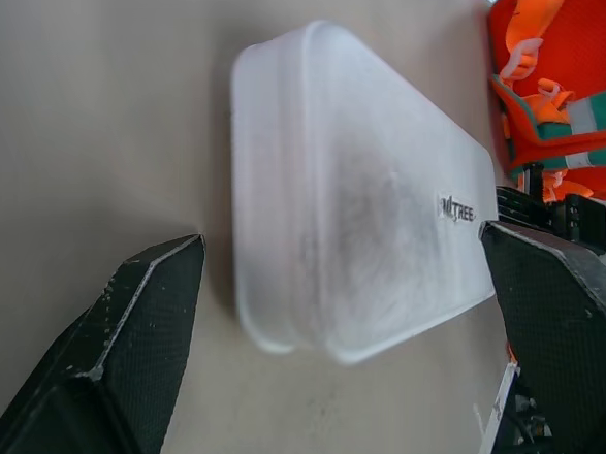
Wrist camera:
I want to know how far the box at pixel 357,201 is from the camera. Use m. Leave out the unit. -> 0.098
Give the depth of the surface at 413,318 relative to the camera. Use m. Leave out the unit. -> 0.120
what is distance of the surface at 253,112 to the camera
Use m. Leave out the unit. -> 0.103
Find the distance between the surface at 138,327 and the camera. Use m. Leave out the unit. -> 0.065
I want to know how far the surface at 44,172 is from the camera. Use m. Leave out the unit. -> 0.077
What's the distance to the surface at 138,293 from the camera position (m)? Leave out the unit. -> 0.066
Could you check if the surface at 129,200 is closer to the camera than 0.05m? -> No.
